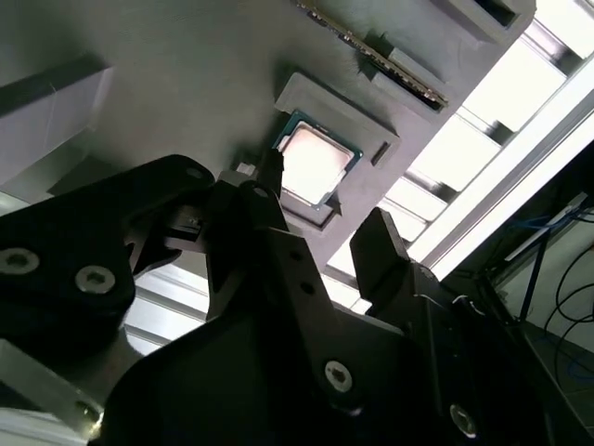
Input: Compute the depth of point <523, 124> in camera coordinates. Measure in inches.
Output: 7.2 inches
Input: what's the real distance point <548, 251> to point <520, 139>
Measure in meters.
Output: 1.158 meters
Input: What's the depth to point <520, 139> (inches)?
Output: 7.3 inches
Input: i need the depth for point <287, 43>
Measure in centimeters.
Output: 15.4 centimeters
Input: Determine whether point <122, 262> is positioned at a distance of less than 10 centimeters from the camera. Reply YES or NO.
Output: YES
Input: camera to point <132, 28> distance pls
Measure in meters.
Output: 0.151 meters
